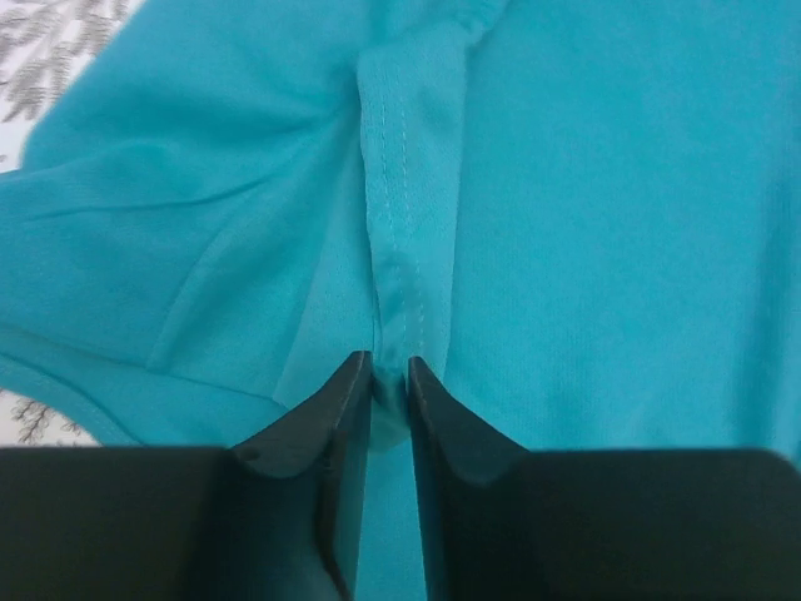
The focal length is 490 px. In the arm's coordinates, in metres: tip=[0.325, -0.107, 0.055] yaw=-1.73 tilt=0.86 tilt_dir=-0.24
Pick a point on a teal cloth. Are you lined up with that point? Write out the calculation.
Teal cloth: at (538, 197)
Going straight down, the gripper lands at: (383, 359)
Offset right in the picture ≈ 0.062 m
Offset up in the picture ≈ 0.060 m
Picture right, in the arm's axes = (cos(yaw), sin(yaw)) = (cos(-1.73), sin(-1.73)) = (-0.159, -0.987)
Picture up, in the arm's axes = (-sin(yaw), cos(yaw)) = (0.987, -0.159)
Move = offset right × picture right + offset up × picture up = 0.062 × (-0.159, -0.987) + 0.060 × (0.987, -0.159) = (0.049, -0.071) m
Target = tip + move = (0.325, -0.107) + (0.049, -0.071) = (0.374, -0.178) m
Length of the move = √(0.049² + (-0.071)²) = 0.086 m
Lined up (within 0.02 m)? 0.086 ≥ 0.02, so no
